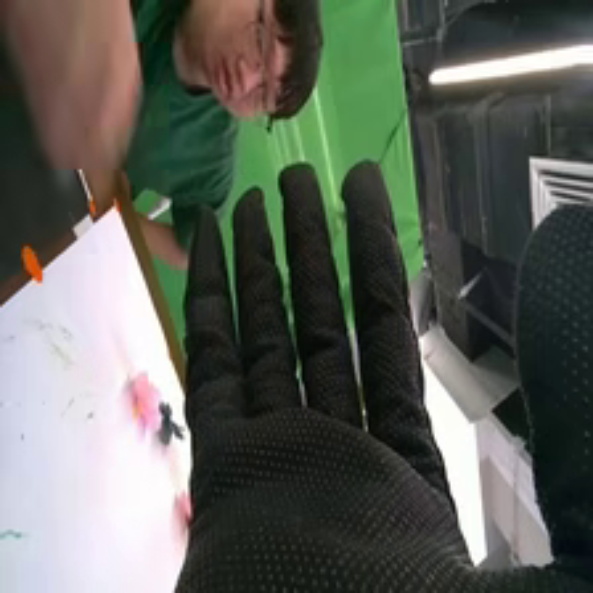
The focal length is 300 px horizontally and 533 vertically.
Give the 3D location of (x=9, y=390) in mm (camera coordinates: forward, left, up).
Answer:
(208, 203, -38)

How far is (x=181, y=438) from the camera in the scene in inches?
17.66

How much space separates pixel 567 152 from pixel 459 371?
5.977 ft

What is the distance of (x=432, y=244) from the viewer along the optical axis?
9.936 feet

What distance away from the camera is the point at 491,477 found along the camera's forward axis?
2754mm

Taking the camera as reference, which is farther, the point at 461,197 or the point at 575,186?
the point at 461,197

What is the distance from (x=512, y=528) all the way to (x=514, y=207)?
5.507ft

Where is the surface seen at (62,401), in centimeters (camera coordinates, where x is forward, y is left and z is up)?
(25.0, 20.0, -5.1)

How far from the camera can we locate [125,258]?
0.42 meters

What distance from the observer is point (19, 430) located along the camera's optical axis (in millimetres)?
209

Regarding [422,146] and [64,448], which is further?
[422,146]

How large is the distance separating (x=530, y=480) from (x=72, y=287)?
302.4 centimetres

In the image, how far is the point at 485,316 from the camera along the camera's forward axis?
8.971 ft

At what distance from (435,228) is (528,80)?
112.9 cm

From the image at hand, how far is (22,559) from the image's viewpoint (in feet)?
0.62

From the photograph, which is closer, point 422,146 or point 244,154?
point 244,154

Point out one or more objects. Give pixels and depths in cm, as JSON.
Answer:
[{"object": "pink bloom", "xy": [141, 398], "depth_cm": 36.7}]

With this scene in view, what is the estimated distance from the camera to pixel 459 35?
82.74 inches
